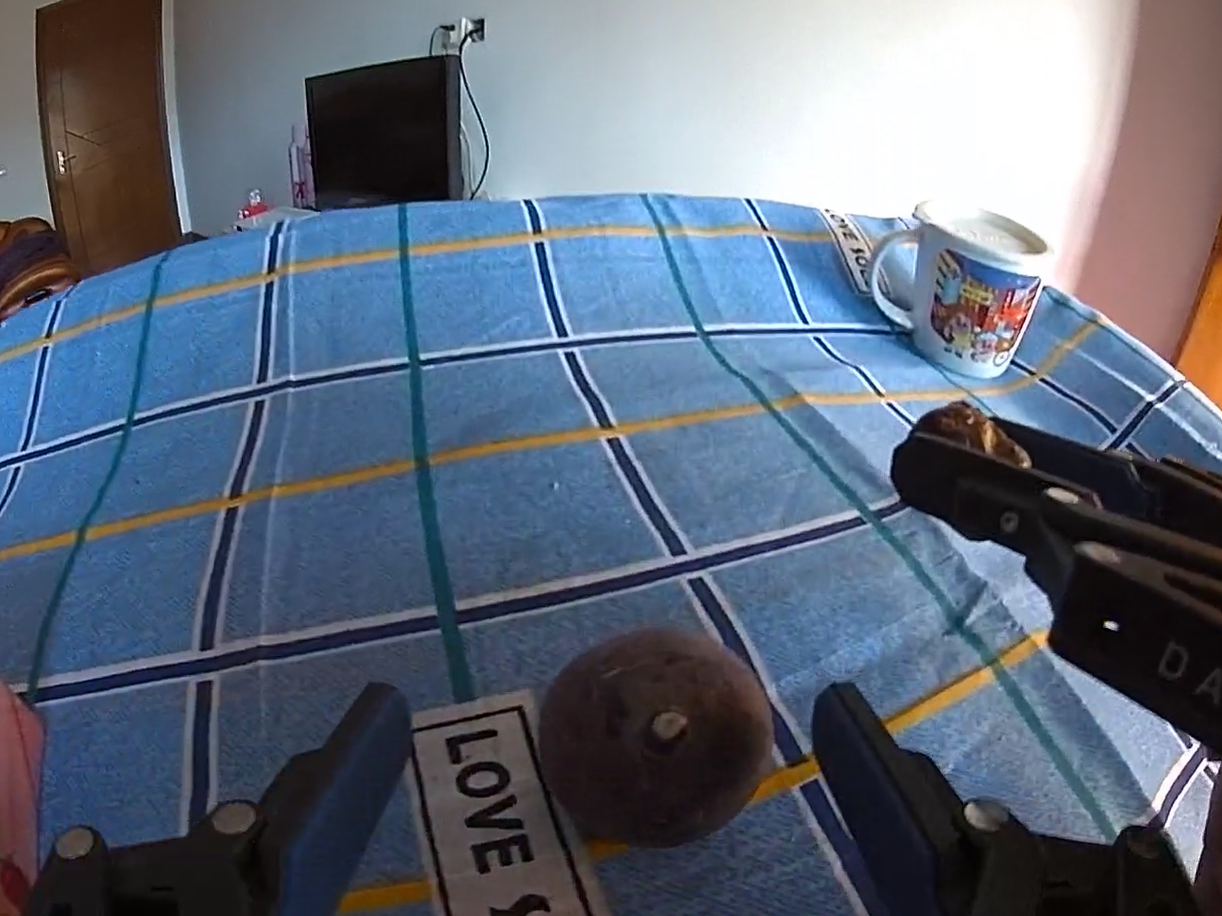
How broad is the dark brown fruit at (657, 722)? Measure in cm. Roughly is fine.

5

What depth does the camera see the dark brown fruit at (657, 722) at? Measure in cm. Roughly is fine.

11

